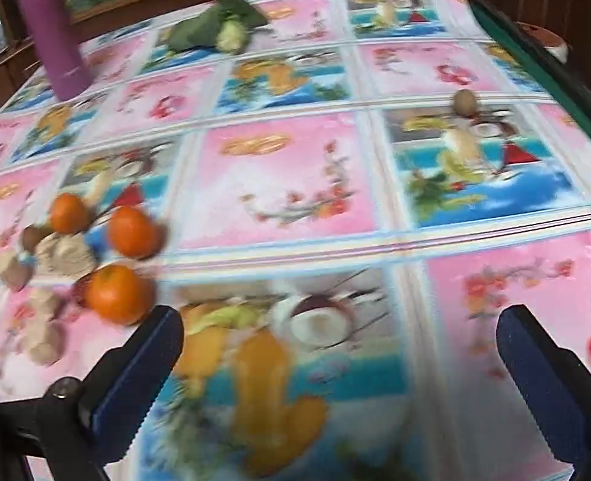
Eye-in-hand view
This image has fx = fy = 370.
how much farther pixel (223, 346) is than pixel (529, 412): 5 cm
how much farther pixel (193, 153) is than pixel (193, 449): 14 cm
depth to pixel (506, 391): 14 cm
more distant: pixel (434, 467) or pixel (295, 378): pixel (295, 378)
